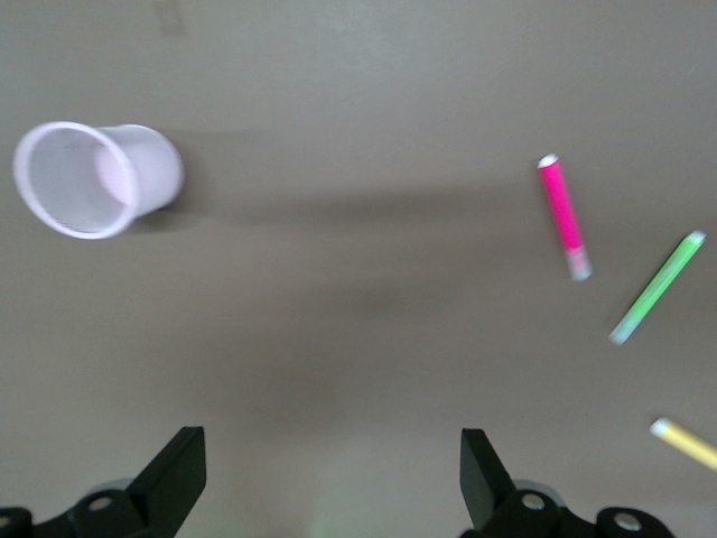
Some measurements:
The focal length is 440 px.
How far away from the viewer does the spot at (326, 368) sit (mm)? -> Around 499 mm.
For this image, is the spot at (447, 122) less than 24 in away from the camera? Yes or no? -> Yes.
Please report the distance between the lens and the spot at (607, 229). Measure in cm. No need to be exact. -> Around 43 cm.
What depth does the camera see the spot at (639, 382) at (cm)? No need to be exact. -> Around 49 cm.
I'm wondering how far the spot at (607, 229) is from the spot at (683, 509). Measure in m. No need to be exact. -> Around 0.41 m.
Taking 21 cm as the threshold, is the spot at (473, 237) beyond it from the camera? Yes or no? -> Yes.
